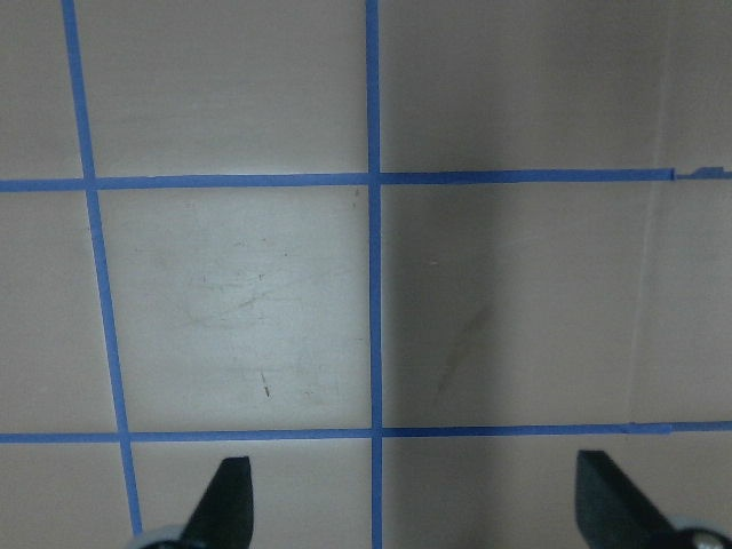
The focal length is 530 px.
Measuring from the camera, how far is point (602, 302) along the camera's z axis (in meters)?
0.478

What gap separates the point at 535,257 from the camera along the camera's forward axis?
1.534 ft

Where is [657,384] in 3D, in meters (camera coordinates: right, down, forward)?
(0.271, 0.102, 0.498)

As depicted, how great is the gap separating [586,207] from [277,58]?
28.7 cm

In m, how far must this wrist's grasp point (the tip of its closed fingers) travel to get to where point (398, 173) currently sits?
0.324

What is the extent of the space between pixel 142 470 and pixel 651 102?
1.863ft

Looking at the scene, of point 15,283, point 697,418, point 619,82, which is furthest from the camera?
point 697,418

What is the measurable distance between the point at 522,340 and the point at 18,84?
480 mm

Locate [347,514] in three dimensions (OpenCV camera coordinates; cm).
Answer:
(-2.2, 23.7, 52.8)

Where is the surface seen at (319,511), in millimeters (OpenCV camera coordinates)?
(-49, 234, 528)

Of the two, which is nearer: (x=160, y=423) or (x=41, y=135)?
(x=41, y=135)

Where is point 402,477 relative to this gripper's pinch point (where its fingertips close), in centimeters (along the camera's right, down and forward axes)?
(2.0, 13.9, 35.9)

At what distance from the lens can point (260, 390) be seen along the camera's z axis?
0.496 m

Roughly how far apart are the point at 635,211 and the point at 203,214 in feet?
1.223

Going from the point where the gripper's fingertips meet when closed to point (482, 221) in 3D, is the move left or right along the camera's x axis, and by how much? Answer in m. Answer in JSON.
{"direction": "right", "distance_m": 0.085}

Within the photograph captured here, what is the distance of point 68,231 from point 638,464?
1.880ft

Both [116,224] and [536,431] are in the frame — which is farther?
[536,431]

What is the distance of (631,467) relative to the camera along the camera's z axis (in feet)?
1.700

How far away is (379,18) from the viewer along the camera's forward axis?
0.420 m

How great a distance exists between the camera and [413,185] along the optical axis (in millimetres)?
452

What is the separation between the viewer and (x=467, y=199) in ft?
1.493

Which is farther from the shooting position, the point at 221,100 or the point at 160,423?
the point at 160,423

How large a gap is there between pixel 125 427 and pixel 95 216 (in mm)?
201

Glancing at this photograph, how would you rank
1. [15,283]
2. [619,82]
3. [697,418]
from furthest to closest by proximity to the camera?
[697,418]
[15,283]
[619,82]

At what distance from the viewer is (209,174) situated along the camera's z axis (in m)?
0.448

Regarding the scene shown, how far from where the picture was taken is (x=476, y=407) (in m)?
0.502

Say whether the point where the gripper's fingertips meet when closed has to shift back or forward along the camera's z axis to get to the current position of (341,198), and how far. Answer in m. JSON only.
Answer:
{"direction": "forward", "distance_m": 0.294}
